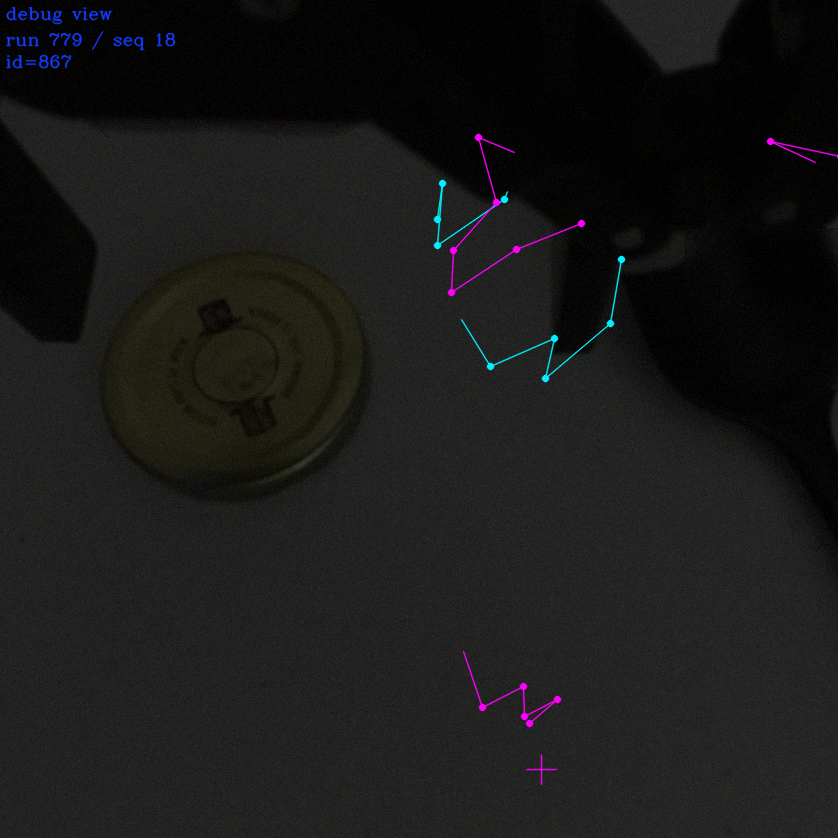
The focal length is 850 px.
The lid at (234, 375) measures 6.9 cm across.
